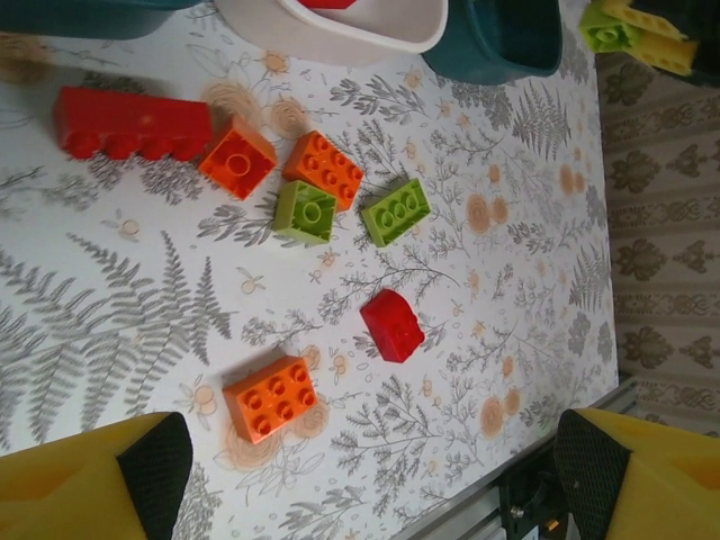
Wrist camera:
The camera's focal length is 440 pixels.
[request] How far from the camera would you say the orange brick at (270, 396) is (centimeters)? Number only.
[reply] 25.3
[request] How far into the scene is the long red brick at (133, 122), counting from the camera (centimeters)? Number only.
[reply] 19.9
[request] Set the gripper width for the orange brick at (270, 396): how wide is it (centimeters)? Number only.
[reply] 3.6
